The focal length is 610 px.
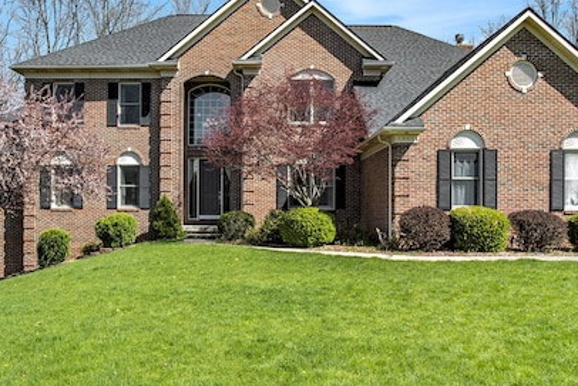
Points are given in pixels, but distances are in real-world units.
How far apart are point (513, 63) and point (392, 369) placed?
11.9 metres

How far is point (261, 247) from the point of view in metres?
16.8

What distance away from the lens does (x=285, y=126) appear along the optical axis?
54.8 ft

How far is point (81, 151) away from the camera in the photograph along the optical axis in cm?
1850

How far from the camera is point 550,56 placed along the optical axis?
15.8 m

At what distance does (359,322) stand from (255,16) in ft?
52.3

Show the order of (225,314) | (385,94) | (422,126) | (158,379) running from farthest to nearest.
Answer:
(385,94) → (422,126) → (225,314) → (158,379)

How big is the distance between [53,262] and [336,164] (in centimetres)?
998

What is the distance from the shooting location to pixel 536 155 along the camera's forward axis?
52.6 feet

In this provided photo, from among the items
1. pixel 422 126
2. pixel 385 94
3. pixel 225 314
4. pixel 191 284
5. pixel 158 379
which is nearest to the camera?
pixel 158 379

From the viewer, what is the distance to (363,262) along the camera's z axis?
42.4 ft

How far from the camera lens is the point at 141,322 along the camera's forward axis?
8.58m

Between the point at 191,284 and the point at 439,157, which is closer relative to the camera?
the point at 191,284

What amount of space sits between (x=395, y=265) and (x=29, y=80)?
15.6 meters

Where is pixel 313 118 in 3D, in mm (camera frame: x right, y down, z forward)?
(706, -2107, 17275)

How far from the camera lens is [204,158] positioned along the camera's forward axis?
72.0 feet

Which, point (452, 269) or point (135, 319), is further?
point (452, 269)

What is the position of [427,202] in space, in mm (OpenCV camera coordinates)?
(3593, 257, 15770)

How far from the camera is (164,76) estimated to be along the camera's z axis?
21386 millimetres

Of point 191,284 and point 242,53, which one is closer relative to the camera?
point 191,284

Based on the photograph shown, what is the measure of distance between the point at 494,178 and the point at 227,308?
9.51 m

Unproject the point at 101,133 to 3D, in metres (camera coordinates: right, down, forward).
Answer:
(-6.65, -2.13, 21.48)

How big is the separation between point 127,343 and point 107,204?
47.6 feet
